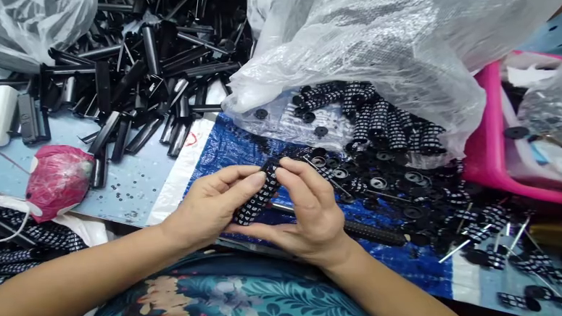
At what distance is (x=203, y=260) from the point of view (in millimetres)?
296

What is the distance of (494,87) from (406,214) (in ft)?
0.934

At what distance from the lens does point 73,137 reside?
0.314 m

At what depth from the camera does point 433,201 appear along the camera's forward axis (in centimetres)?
42.1

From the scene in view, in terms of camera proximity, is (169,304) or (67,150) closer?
(169,304)

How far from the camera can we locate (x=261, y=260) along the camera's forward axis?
32.0cm

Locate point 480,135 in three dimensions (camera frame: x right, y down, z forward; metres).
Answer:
(0.280, -0.043, 0.426)

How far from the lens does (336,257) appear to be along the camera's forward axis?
0.834ft

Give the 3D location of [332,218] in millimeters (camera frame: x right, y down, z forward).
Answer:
(44, 76, 231)

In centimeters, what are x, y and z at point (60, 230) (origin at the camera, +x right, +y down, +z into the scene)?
(-40.3, 18.0, 32.3)

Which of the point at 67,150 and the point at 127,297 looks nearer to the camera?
the point at 127,297

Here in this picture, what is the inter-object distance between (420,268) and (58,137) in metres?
0.637

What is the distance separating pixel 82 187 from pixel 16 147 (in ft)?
0.589

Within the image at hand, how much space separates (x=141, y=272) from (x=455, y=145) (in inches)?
17.08

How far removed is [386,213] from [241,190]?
0.282 meters

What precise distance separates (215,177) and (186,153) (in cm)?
14.6

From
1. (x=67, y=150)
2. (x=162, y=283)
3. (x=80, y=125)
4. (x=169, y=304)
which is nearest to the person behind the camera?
(x=169, y=304)

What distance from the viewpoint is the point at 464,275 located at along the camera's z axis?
39.7 cm

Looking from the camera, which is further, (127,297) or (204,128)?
(204,128)

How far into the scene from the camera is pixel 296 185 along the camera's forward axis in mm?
208

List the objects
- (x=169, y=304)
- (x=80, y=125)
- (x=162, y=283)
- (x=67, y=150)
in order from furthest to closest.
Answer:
(x=80, y=125) → (x=67, y=150) → (x=162, y=283) → (x=169, y=304)

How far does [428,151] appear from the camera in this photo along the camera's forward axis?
0.433m

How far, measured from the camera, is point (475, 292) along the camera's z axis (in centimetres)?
39.7
